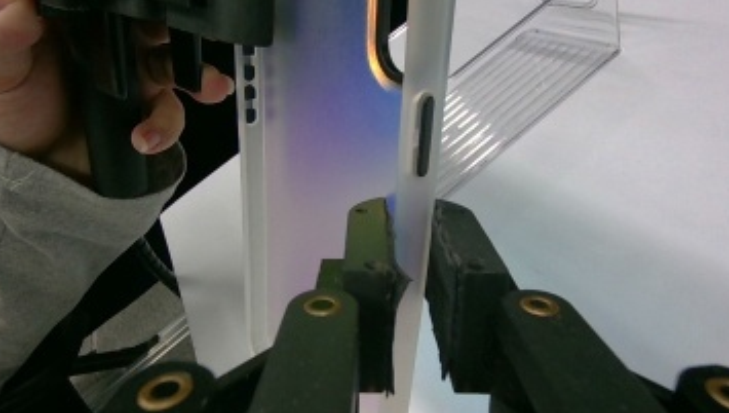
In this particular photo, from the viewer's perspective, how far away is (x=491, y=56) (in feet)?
1.254

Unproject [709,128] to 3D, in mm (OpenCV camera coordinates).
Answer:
(189, -43, 240)

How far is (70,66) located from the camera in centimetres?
19.8

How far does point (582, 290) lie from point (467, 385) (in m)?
0.160

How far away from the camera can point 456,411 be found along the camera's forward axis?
206mm

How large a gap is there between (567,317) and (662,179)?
8.26 inches

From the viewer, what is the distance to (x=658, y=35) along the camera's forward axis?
306 millimetres

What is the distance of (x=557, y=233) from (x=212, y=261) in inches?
10.63

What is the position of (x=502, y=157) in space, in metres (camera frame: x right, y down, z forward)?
(0.093, -0.033, 0.300)

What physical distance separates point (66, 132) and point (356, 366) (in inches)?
8.62

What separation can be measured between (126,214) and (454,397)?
195 millimetres

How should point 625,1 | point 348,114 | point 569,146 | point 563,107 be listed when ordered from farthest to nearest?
point 625,1
point 563,107
point 569,146
point 348,114

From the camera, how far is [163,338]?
1231mm

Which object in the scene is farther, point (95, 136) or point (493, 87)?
point (493, 87)

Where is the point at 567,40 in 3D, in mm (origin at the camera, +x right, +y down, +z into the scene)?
(159, -130, 346)

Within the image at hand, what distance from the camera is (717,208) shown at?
0.210 metres

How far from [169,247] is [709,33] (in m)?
0.456

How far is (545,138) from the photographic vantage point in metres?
0.293

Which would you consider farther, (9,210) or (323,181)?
(9,210)

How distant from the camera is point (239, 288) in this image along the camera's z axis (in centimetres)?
33.6

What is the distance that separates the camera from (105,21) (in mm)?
166

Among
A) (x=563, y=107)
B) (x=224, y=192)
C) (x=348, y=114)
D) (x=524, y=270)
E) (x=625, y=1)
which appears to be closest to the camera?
(x=348, y=114)

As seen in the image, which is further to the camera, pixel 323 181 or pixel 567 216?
pixel 567 216
